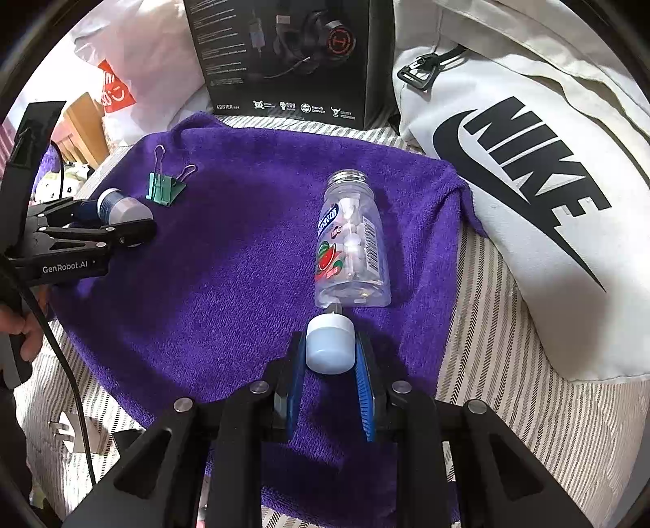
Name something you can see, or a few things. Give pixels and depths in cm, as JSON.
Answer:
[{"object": "small white cap", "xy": [328, 345], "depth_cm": 10.4}, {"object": "candy bottle", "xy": [351, 244], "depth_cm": 11.2}]

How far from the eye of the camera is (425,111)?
0.151m

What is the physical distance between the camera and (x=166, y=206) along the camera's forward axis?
0.180m

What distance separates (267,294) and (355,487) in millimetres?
118

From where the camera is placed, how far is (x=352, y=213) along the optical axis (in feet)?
0.396

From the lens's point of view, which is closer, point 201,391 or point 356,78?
point 201,391

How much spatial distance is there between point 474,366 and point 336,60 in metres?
0.263

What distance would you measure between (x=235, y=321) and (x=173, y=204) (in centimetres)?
13.0

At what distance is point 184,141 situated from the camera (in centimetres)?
19.1

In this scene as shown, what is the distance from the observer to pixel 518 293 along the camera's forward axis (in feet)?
0.462

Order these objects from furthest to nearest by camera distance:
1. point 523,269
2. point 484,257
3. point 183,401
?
point 484,257 → point 523,269 → point 183,401

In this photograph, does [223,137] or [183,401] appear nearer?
[183,401]

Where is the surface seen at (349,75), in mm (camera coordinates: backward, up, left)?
(-175, 184, -17)

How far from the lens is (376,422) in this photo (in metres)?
0.064

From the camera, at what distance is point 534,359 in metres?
0.119

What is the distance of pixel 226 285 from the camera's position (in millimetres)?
145

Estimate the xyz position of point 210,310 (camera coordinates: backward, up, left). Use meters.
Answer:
(-0.138, -0.021, 0.073)

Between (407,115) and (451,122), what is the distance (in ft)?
0.199
